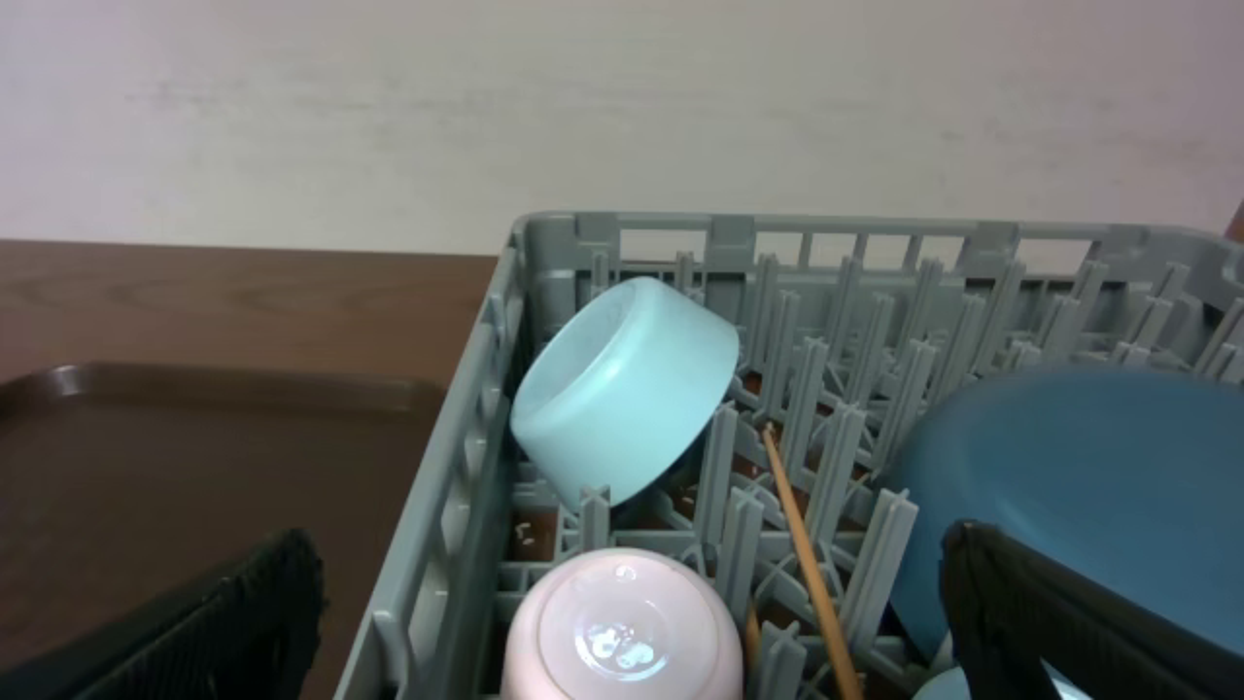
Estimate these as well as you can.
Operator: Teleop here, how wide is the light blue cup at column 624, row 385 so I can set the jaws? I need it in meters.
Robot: 0.100 meters
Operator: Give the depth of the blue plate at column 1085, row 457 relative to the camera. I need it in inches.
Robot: 8.9 inches
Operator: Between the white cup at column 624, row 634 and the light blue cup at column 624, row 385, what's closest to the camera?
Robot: the white cup
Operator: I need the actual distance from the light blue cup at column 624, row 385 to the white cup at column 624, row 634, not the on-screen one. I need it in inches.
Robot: 4.5 inches
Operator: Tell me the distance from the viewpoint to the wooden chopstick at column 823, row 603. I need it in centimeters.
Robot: 25.8 centimeters
